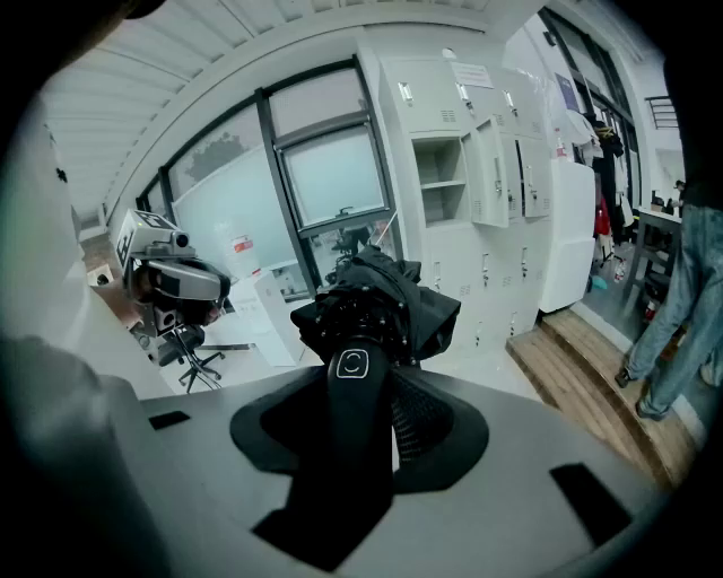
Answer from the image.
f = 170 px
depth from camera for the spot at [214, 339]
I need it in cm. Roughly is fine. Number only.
183
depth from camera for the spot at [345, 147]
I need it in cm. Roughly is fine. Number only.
123
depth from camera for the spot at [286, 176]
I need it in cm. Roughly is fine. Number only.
133
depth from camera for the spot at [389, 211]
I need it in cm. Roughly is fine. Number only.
140
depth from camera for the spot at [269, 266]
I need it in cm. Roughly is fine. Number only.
174
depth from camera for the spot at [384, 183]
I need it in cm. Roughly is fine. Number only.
130
